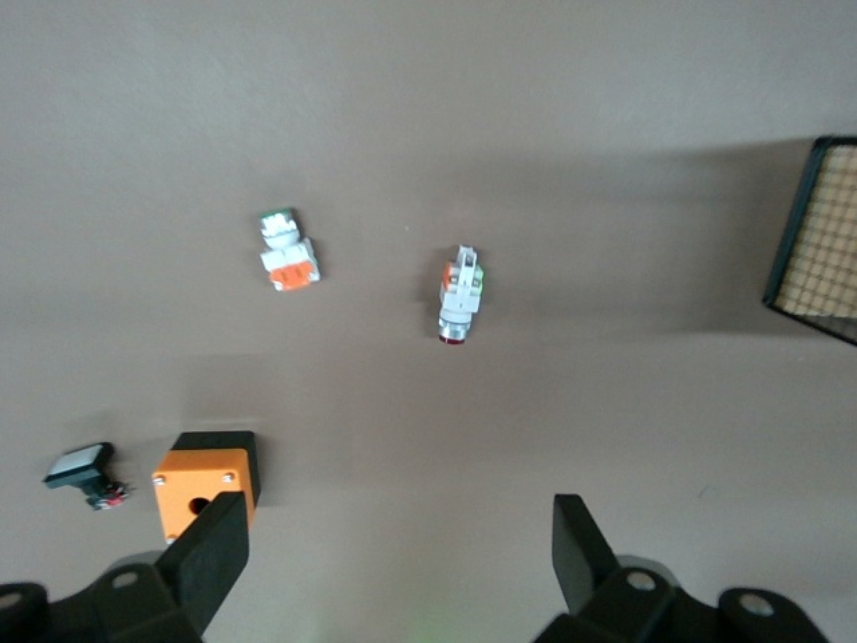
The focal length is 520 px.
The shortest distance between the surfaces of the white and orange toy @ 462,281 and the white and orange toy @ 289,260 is 101mm.
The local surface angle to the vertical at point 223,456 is 3 degrees.
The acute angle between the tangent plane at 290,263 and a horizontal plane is 3 degrees.
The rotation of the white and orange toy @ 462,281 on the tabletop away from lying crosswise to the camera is 80 degrees.
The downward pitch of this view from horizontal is 70 degrees.
